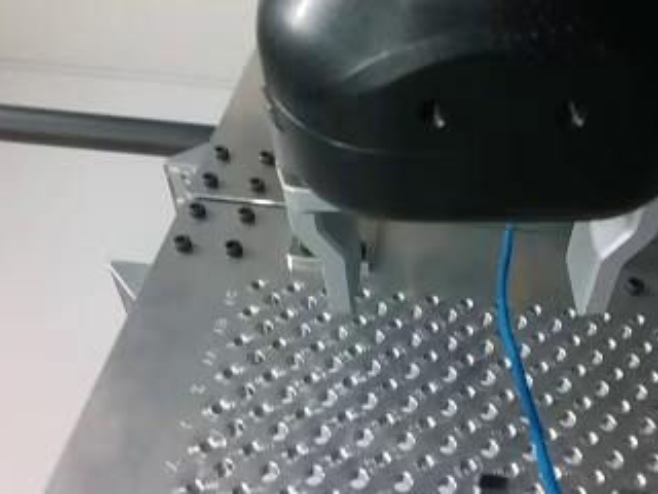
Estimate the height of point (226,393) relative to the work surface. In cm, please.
Measured up from the work surface, point (226,393) is at 0.0 centimeters.

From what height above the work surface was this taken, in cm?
The camera is 27.1 centimeters above the work surface.

